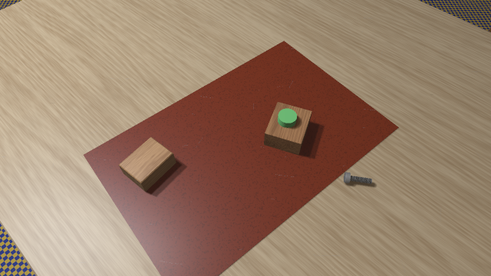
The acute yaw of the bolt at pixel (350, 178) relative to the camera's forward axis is 80 degrees.
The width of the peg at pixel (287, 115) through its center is 3 cm.
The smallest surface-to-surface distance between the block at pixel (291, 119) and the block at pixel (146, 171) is 13 cm.
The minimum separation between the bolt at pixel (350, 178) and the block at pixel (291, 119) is 7 cm.
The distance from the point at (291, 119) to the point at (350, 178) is 11 cm.
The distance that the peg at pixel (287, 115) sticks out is 1 cm.
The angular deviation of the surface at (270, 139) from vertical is 0 degrees.
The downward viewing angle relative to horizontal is 55 degrees.
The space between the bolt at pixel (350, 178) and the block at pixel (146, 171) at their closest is 24 cm.
